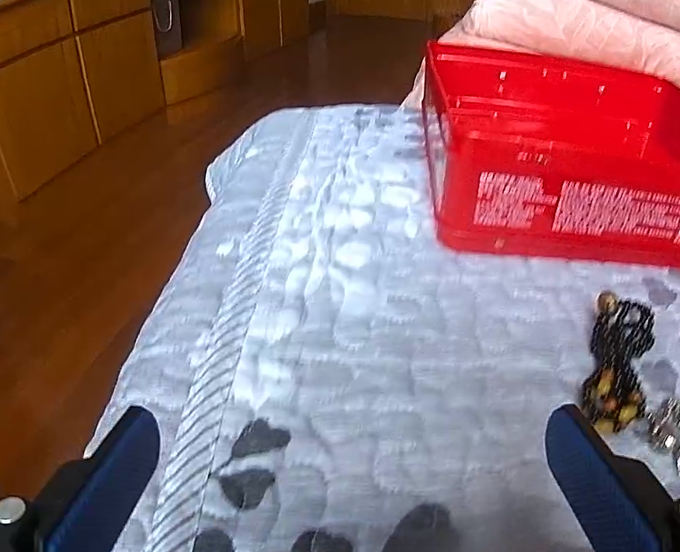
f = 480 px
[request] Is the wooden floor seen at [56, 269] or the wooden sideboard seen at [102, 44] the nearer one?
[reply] the wooden floor
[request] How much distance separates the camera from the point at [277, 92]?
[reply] 192.6 cm
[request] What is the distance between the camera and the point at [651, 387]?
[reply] 17.8 cm
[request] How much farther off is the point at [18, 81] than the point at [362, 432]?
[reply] 89.8 cm
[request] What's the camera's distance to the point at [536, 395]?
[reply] 18.1 cm
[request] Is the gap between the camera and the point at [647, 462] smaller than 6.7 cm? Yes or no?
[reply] no
